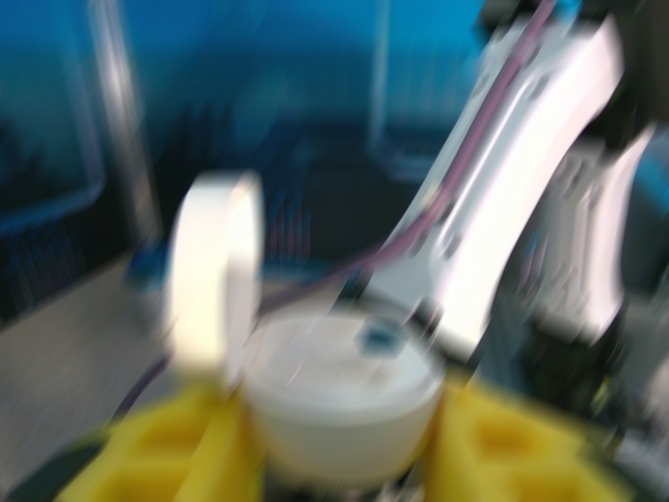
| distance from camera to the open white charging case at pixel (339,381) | 7.2 cm |
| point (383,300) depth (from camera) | 21.4 cm |
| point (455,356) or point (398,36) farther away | Point (398,36) |
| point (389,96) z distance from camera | 68.6 cm |
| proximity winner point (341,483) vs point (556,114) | Point (341,483) |
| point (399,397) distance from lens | 6.5 cm |
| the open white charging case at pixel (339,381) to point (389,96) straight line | 68.3 cm |
